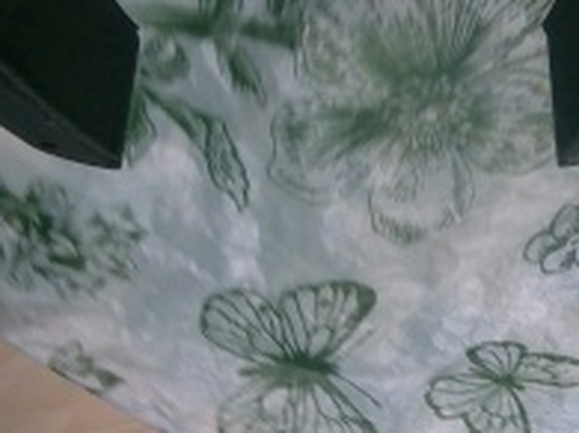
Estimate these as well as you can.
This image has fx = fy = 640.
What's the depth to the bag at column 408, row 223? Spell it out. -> Seventeen centimetres
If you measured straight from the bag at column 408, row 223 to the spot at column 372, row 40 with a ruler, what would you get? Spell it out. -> Five centimetres
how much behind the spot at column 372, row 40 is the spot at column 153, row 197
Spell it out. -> Four centimetres
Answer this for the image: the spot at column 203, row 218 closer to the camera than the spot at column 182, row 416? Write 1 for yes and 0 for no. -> 1
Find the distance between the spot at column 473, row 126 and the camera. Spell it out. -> Fourteen centimetres
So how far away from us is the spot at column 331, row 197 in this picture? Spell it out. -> Seventeen centimetres
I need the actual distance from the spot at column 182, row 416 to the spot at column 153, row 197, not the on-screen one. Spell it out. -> Ten centimetres
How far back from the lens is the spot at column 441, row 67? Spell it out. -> Fourteen centimetres
